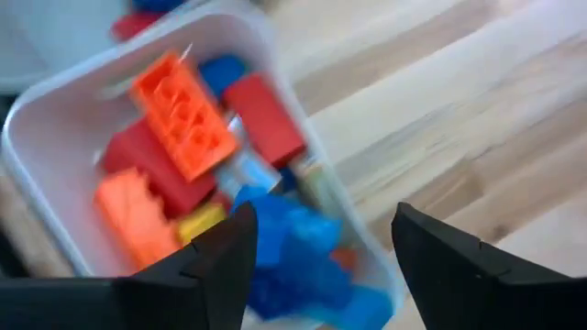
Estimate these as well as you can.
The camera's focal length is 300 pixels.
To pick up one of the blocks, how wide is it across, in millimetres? 38 millimeters
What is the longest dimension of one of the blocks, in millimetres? 65 millimeters
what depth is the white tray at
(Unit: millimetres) 153 millimeters
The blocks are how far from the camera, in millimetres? 170 millimeters
